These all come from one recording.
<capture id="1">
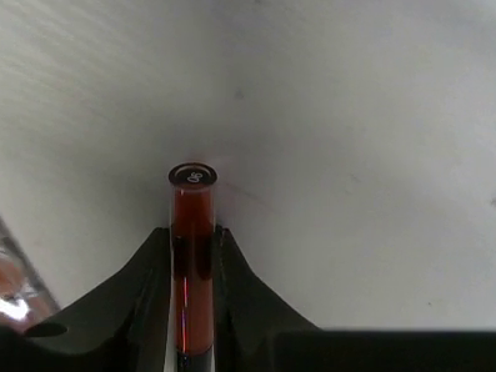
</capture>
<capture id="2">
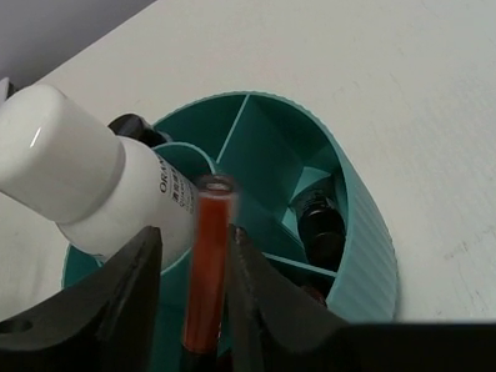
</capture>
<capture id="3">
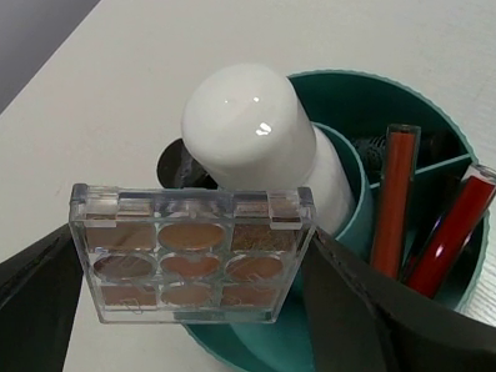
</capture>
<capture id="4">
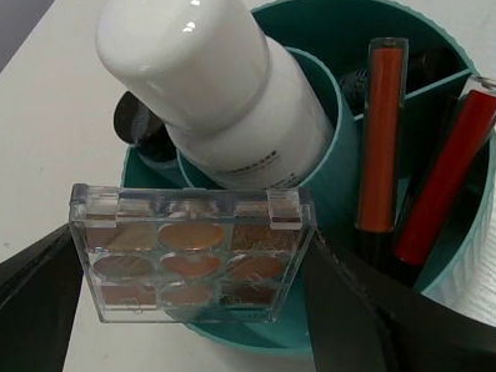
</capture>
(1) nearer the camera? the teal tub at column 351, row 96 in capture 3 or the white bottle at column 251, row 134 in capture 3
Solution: The white bottle
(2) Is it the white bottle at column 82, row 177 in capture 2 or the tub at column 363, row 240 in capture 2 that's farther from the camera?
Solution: The tub
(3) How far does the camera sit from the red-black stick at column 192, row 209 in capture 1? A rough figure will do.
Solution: About 13 centimetres
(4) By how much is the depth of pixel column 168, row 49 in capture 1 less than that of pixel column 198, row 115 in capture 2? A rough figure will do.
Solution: 13 centimetres
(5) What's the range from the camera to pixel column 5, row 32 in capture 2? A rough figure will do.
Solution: About 57 centimetres
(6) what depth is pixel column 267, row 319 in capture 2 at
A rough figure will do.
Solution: About 8 centimetres
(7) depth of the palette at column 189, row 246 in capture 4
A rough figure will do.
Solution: About 13 centimetres
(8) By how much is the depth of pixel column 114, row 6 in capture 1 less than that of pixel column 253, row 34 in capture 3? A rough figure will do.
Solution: 29 centimetres
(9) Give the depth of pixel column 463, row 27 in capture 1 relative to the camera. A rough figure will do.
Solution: About 12 centimetres
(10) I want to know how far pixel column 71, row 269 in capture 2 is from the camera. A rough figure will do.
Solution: About 24 centimetres
